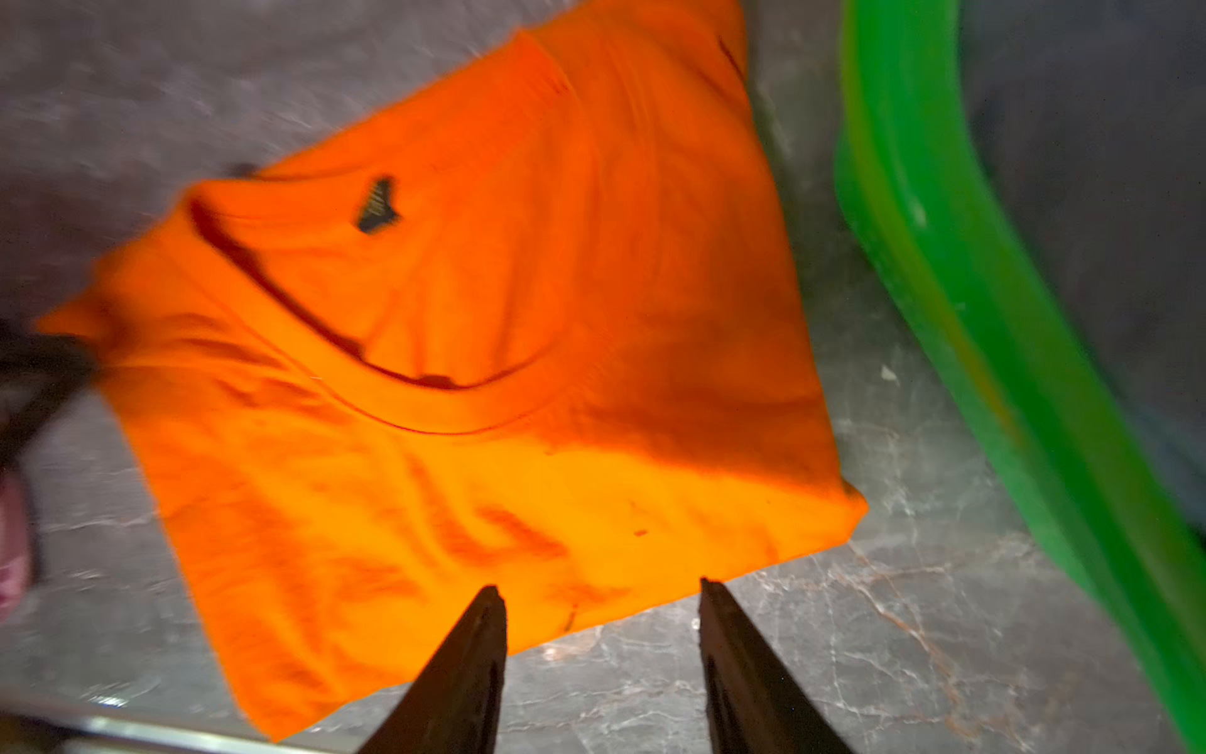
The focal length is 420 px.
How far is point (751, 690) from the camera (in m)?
0.067
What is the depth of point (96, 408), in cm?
19.4
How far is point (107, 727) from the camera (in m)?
0.218
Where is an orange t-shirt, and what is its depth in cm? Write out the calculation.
Location: (450, 347)
Edges: (144, 470), (787, 247)
Size in pixels = sqrt((787 - 144)**2 + (470 - 247)**2) = 681 px
True size ~ 27.4 cm
Depth = focal length * true size / size in pixels = 420 * 27.4 / 681 = 16.9 cm
